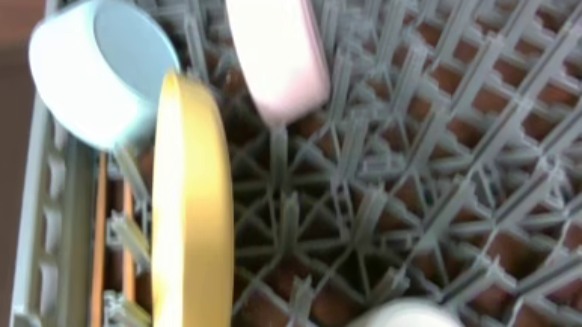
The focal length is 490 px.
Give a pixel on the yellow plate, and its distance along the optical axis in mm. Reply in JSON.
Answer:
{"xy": [190, 231], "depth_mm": 184}

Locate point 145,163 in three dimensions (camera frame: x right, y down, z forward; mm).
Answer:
(-122, 0, 399)

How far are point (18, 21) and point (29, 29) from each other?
1.9 cm

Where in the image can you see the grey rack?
[536, 125]

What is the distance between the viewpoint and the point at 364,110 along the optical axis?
435 millimetres

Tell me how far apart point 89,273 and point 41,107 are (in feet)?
0.416

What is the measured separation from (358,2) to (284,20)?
0.188 m

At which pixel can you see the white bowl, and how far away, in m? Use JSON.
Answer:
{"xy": [276, 21], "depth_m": 0.331}

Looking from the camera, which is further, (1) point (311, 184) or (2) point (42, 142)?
(1) point (311, 184)

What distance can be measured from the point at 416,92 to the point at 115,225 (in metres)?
0.288

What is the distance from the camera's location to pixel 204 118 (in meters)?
0.210

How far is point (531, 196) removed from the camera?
0.384 m

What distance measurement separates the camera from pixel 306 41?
33.5 centimetres

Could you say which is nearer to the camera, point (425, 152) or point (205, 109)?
point (205, 109)

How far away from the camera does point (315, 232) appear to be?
382 mm

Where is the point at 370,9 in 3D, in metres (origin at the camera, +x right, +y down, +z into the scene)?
(0.072, -0.143, 0.483)

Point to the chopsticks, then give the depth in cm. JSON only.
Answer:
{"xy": [95, 305], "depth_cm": 33.5}

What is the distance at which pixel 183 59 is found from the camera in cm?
45.9

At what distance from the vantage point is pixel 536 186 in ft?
1.270

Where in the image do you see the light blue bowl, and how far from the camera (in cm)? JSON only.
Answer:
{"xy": [106, 68], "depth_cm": 32.0}

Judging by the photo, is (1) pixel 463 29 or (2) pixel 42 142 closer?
(2) pixel 42 142

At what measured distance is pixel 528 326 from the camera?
0.360 metres
